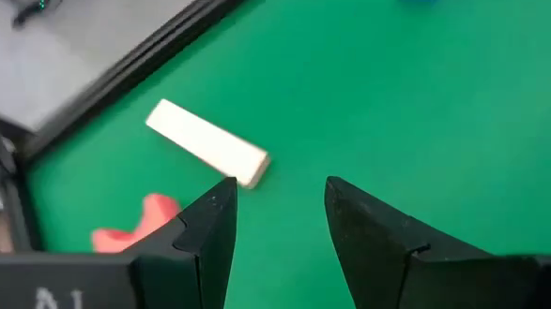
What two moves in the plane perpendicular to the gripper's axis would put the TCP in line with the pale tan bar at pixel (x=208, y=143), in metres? It's 0.048 metres to the left and 0.033 metres down.
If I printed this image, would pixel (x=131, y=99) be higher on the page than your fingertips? Yep.
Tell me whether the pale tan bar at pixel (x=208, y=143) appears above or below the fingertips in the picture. The pale tan bar at pixel (x=208, y=143) appears above the fingertips in the picture.
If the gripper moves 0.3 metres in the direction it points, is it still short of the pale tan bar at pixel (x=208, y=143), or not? nope
